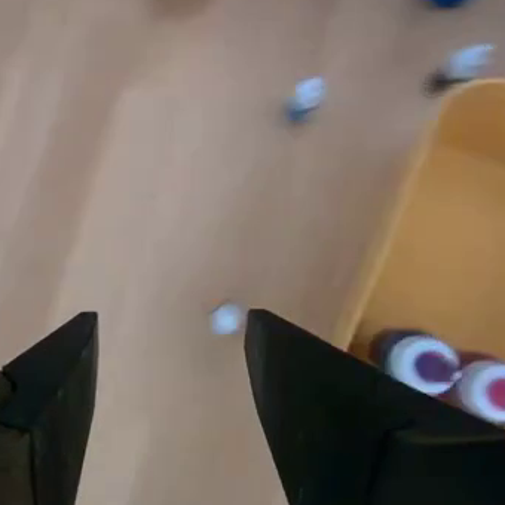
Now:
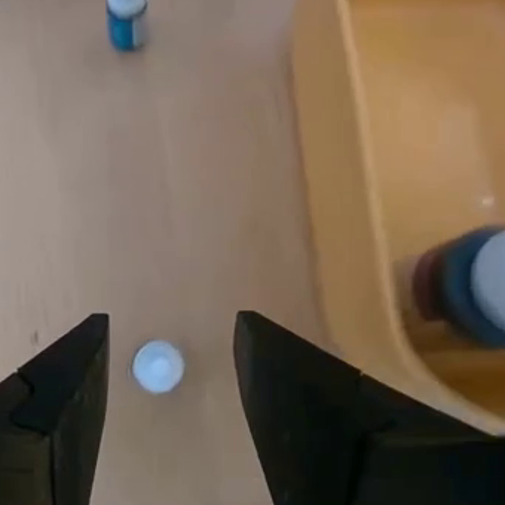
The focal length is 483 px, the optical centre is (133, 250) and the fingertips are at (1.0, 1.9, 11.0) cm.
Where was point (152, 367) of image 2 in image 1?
[222, 318]
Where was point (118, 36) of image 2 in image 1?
[290, 115]
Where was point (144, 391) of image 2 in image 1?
[214, 332]
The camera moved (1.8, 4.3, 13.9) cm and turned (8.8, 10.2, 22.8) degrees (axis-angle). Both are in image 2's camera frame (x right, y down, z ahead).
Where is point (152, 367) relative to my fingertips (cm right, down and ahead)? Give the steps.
In image 1: (222, 318)
Lens distortion: too large to triangulate
Depth ≈ 16.3 cm
Right of the camera = (x − centre x) × depth / focal length = (152 − 133) × 16.3 / 483 = 0.6 cm
Down from the camera = (y − centre y) × depth / focal length = (367 − 250) × 16.3 / 483 = 3.9 cm
Offset = (right, down, depth) − fingertips = (0.6, 3.9, 16.3) − (1.0, 1.9, 11.0) = (-0.4, 2.0, 5.3) cm
If I closed now, would that point be between the fingertips? no
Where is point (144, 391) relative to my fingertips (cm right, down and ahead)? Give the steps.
In image 1: (214, 332)
Lens distortion: too large to triangulate
Depth ≈ 19.9 cm
Right of the camera = (x − centre x) × depth / focal length = (144 − 133) × 19.9 / 483 = 0.5 cm
Down from the camera = (y − centre y) × depth / focal length = (391 − 250) × 19.9 / 483 = 5.8 cm
Offset = (right, down, depth) − fingertips = (0.5, 5.8, 19.9) − (1.0, 1.9, 11.0) = (-0.5, 3.9, 8.9) cm
If I closed now, would that point be between the fingertips? no
